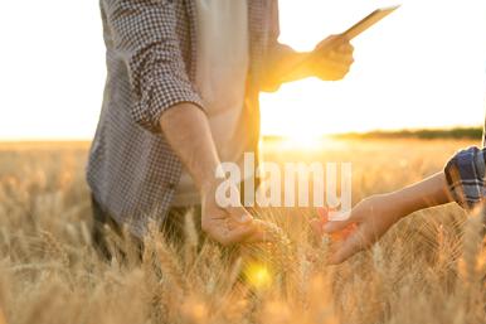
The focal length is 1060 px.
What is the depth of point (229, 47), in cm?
216.0
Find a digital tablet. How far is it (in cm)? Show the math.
Location: (350, 33)
Edges: (288, 71), (399, 5)
Apparent size = √((399 - 288)² + (71 - 5)²) = 129 px
Real size ≈ 22.0 cm
Distance from the camera = focal length × real size / apparent size = 1060 × 22.0 / 129 = 180.8 cm
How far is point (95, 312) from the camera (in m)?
1.380
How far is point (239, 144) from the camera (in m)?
2.237
